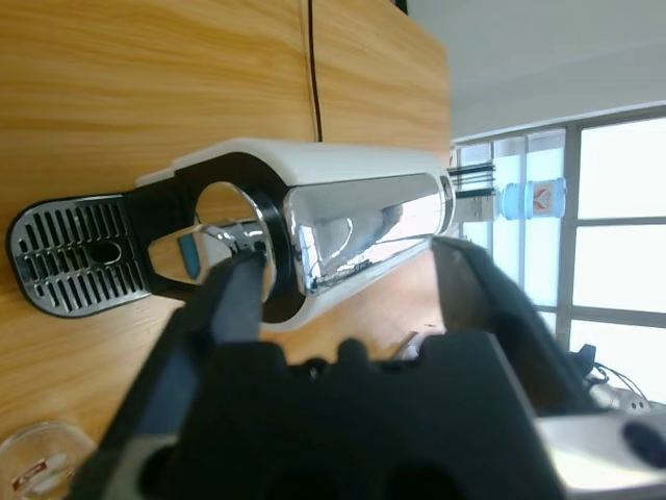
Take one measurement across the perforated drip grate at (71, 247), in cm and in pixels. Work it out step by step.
True size ≈ 8.2 cm
Edge pixels: (59, 201), (90, 314)
Size in pixels = √((90 - 59)² + (314 - 201)²) = 117 px
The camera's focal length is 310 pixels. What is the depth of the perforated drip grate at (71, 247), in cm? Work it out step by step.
Depth = focal length × true size / size in pixels = 310 × 8.2 / 117 = 21.7 cm
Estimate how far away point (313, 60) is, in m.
0.433
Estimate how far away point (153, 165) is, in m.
0.278
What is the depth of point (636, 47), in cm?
148.8
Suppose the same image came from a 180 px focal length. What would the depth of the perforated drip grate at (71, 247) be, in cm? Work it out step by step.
Depth = focal length × true size / size in pixels = 180 × 8.2 / 117 = 12.6 cm
